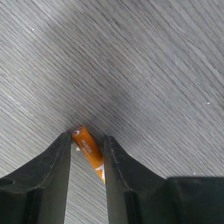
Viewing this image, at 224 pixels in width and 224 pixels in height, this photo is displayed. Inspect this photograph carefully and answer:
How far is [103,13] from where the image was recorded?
118mm

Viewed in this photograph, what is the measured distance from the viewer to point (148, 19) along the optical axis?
0.121 meters

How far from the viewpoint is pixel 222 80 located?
5.49 inches

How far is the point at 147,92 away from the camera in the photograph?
139 millimetres

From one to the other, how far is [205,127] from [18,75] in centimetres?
11.7

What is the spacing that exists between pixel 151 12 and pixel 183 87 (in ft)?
0.151

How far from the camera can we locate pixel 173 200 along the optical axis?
3.5 cm

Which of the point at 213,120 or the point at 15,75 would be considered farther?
the point at 213,120

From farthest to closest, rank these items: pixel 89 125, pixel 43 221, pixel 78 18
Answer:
pixel 89 125 > pixel 78 18 > pixel 43 221

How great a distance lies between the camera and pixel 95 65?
0.425 feet

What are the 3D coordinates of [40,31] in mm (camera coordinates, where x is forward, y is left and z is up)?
(119, 37, 42)

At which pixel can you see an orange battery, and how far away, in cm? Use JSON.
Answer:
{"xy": [89, 146], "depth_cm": 14.3}

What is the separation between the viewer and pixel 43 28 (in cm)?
11.9

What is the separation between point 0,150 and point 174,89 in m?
0.116

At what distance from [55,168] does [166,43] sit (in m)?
0.086

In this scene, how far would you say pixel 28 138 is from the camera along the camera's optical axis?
147 mm

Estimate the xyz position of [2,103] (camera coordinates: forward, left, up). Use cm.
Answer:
(13.5, 6.5, 0.5)

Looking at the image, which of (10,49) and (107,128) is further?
(107,128)
